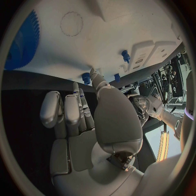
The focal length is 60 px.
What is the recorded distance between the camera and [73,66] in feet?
0.311

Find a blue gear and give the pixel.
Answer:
(22, 41)

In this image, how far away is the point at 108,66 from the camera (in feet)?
0.434

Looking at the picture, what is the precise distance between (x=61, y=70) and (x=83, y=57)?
0.048 m

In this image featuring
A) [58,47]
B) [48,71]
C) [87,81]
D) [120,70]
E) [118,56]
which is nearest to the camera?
[58,47]

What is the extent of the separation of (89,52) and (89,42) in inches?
0.69

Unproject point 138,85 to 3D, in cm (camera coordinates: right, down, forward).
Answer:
(98.8, -24.6, 107.0)

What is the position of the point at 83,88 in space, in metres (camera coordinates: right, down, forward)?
(-0.064, -0.039, 0.273)

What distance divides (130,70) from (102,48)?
16.3 cm

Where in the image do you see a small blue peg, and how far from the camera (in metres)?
(86, 78), 0.133 metres

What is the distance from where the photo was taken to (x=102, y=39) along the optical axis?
61 mm

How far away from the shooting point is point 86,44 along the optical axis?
0.205 ft

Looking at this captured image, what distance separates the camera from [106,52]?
0.087 metres

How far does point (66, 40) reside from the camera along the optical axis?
47 mm

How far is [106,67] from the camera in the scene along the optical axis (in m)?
0.136

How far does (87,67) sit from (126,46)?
0.285ft

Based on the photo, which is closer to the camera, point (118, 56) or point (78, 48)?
point (78, 48)

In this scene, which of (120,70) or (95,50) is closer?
(95,50)

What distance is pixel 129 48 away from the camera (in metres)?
0.082
